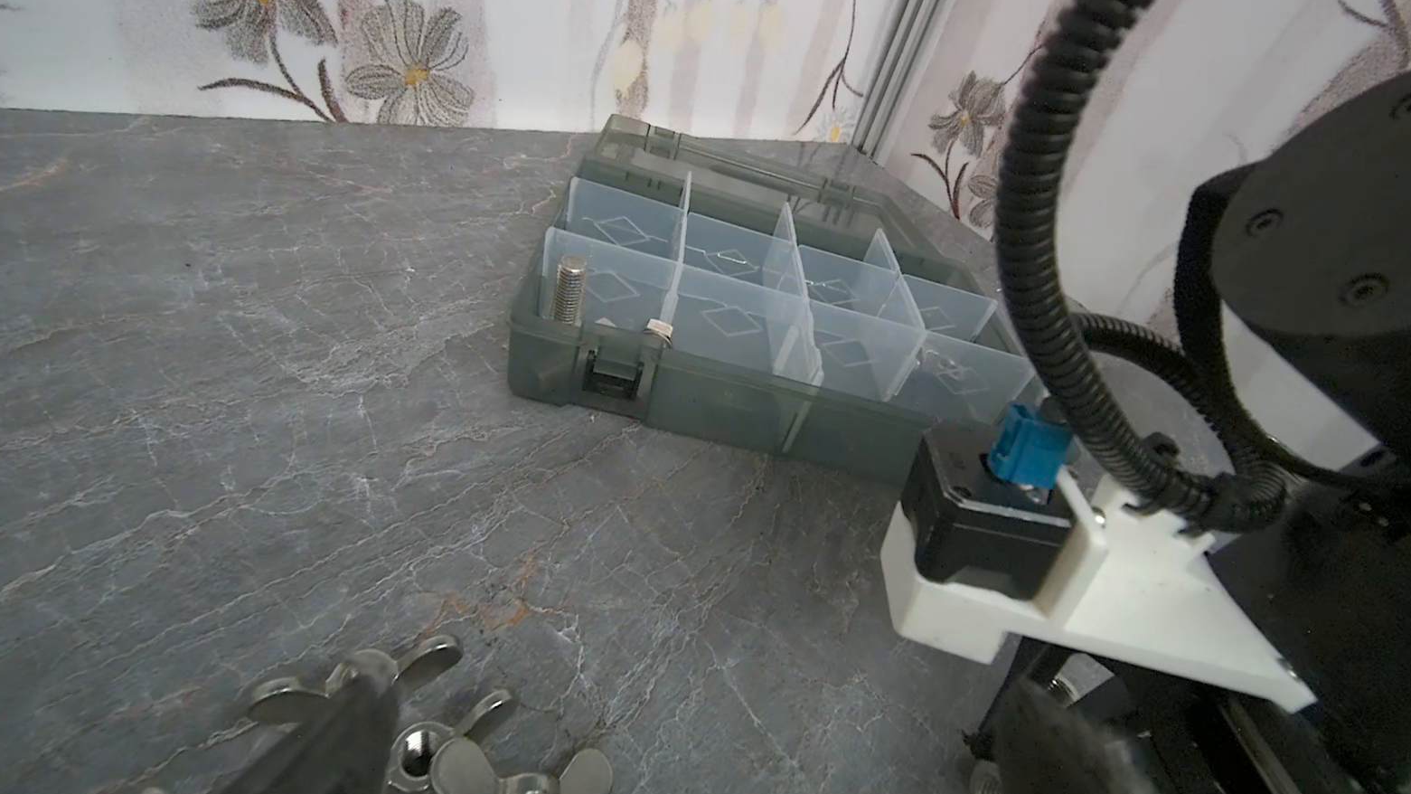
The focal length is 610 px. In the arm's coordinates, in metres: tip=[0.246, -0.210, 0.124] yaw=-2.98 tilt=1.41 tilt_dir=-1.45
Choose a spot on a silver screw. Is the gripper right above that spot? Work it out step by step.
Silver screw: pixel (573, 269)
Where the gripper would land: below the image
Gap right in the image: about -0.043 m
Gap up in the image: about 0.221 m
Image right, in the arm's axes = (cos(yaw), sin(yaw)) = (cos(-2.98), sin(-2.98)) = (-0.987, -0.161)
Image up, in the arm's axes = (-sin(yaw), cos(yaw)) = (0.161, -0.987)
Move = gap right * image right + gap up * image up = -0.043 * (-0.987, -0.161) + 0.221 * (0.161, -0.987) = (0.078, -0.211) m
Target = tip + move = (0.246, -0.210) + (0.078, -0.211) = (0.324, -0.421) m
Distance to move = sqrt(0.078^2 + (-0.211)^2) = 0.225 m
Lined up (within 0.02 m)? 0.225 >= 0.02, so no
